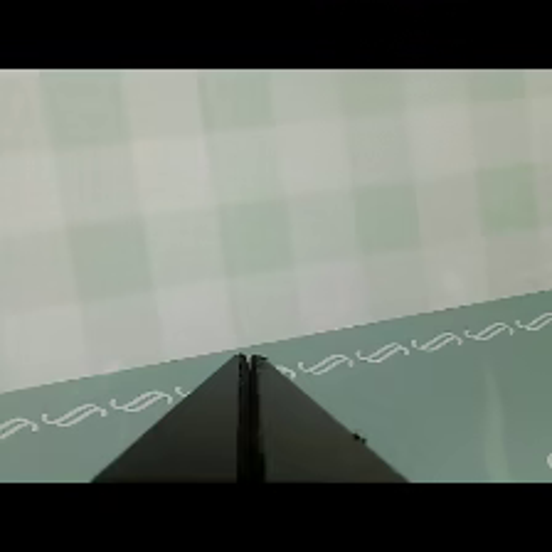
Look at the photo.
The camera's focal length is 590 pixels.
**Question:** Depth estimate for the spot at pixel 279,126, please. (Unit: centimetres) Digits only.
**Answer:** 32.4

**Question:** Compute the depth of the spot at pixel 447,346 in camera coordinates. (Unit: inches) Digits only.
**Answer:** 14.1

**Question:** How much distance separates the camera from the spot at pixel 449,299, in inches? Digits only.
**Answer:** 14.0

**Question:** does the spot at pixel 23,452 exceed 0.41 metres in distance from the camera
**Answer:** Nope.

